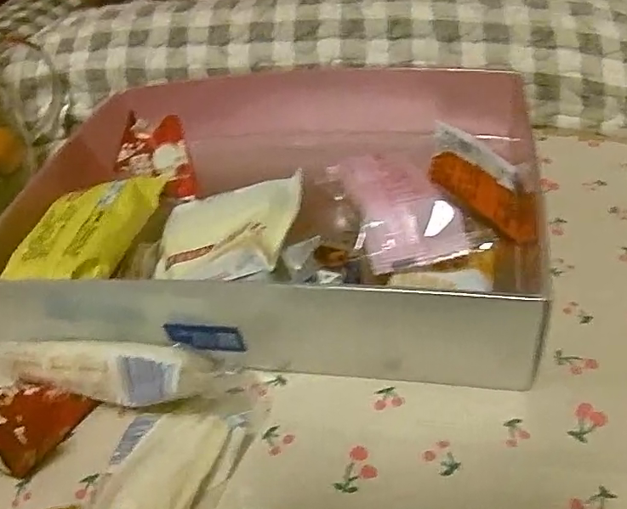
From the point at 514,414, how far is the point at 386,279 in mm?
71

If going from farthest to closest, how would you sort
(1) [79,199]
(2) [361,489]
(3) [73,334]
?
(1) [79,199]
(3) [73,334]
(2) [361,489]

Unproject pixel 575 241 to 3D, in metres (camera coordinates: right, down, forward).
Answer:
(0.127, -0.011, 0.292)

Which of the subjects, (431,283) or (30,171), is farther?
(30,171)

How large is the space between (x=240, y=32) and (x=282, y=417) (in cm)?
29.0

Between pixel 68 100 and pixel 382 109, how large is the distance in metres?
0.228

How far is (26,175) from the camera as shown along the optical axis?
0.404 metres

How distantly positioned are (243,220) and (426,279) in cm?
9.2

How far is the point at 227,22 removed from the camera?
42.4 centimetres

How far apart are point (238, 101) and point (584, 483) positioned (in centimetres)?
29.9

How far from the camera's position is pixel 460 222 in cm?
24.7

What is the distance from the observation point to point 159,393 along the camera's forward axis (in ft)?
0.685

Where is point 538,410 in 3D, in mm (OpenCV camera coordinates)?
(83, 54, 216)

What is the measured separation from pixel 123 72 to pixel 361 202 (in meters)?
0.253

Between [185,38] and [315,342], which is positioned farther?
[185,38]

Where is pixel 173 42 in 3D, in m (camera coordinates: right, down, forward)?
(-0.094, -0.155, 0.428)

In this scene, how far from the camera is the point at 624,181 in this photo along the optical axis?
1.082 feet

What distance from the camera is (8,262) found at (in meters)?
0.292

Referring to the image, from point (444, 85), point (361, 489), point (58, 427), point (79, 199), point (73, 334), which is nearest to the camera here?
point (361, 489)

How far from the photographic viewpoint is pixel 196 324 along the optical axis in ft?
0.771

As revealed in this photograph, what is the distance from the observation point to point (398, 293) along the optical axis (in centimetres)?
20.6

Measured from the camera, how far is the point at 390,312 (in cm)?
21.3
